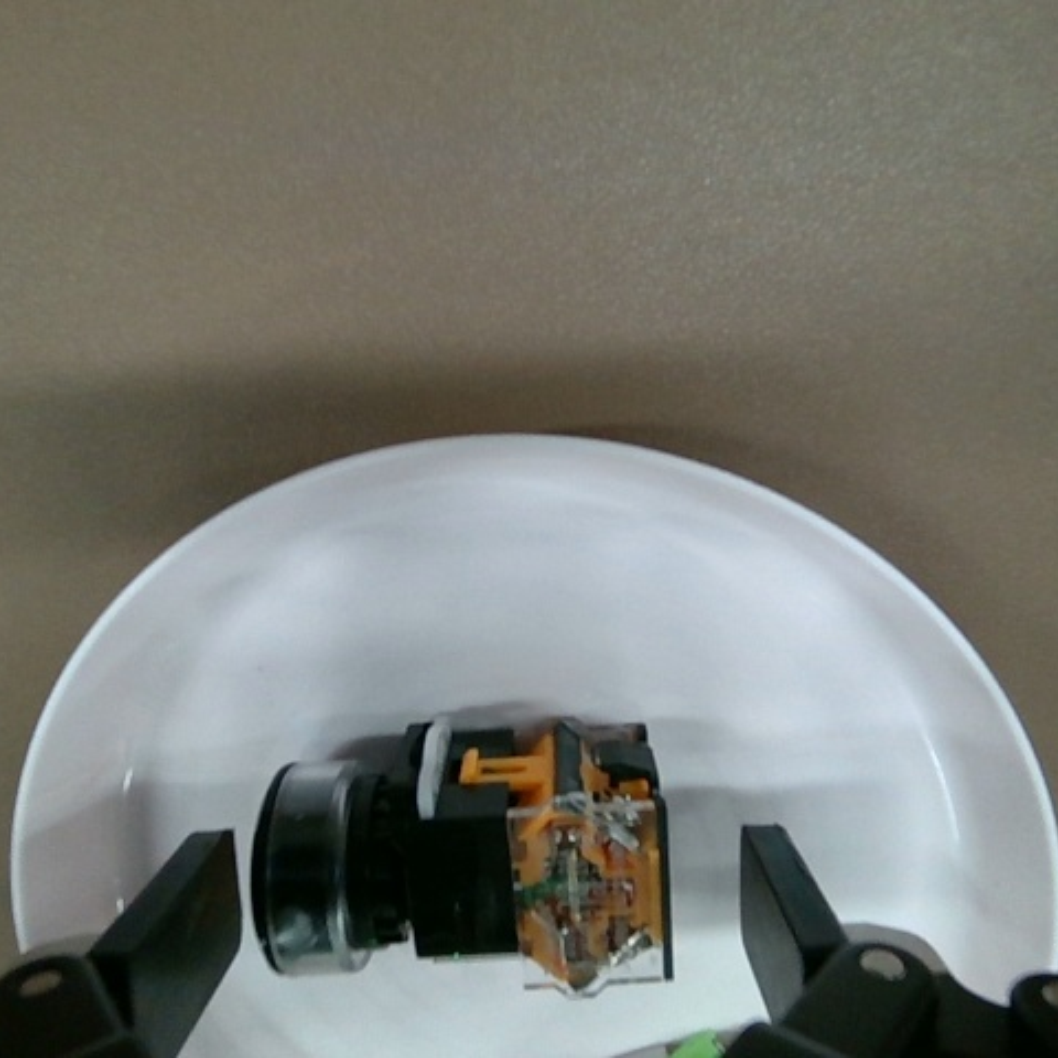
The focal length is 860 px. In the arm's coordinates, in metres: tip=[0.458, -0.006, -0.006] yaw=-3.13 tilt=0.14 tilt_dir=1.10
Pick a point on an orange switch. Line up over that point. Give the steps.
Orange switch: pixel (474, 847)
Going straight down, the gripper lands at: (488, 842)
Error right in the picture ~ 0.002 m
Error up in the picture ~ 0.018 m
Picture right, in the arm's axes = (cos(yaw), sin(yaw)) = (cos(-3.13), sin(-3.13)) = (-1.000, -0.012)
Picture up, in the arm's axes = (-sin(yaw), cos(yaw)) = (0.012, -1.000)
Move = error right * picture right + error up * picture up = 0.002 * (-1.000, -0.012) + 0.018 * (0.012, -1.000) = (-0.002, -0.018) m
New position = tip + move = (0.458, -0.006) + (-0.002, -0.018) = (0.456, -0.024) m
Distance to move = sqrt((-0.002)**2 + (-0.018)**2) = 0.018 m
Lined up already (within 0.02 m)? 0.018 < 0.02, so yes
